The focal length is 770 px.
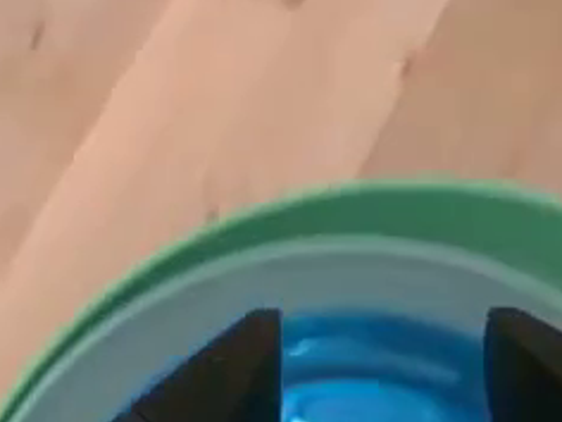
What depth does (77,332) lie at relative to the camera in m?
0.212

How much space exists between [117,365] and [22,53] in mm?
144

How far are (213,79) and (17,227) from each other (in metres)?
0.086

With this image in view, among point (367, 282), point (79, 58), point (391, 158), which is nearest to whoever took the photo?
point (367, 282)

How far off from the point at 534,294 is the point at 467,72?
96 millimetres

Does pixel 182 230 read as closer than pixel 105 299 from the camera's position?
No

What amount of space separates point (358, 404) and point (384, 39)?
0.132m

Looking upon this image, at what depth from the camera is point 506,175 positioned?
251mm

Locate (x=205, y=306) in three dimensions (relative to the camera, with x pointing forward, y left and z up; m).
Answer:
(0.210, 0.020, -0.026)

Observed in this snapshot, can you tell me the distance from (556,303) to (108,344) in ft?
0.387

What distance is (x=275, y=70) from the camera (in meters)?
0.276

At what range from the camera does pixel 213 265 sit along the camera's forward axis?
0.211 meters

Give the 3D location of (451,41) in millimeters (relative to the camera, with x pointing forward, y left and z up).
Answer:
(269, -60, 59)

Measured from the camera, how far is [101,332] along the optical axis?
0.207 m

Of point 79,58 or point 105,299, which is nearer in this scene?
point 105,299

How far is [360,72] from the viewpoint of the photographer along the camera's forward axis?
27.1 cm

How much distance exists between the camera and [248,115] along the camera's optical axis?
0.272 meters

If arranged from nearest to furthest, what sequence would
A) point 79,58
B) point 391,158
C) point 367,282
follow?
point 367,282 < point 391,158 < point 79,58

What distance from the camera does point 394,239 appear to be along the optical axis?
21.5 centimetres

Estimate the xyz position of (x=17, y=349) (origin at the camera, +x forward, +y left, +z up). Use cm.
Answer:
(25.8, 8.7, -4.6)

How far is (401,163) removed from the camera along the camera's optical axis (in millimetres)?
258

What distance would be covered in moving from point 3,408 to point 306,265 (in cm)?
8.9
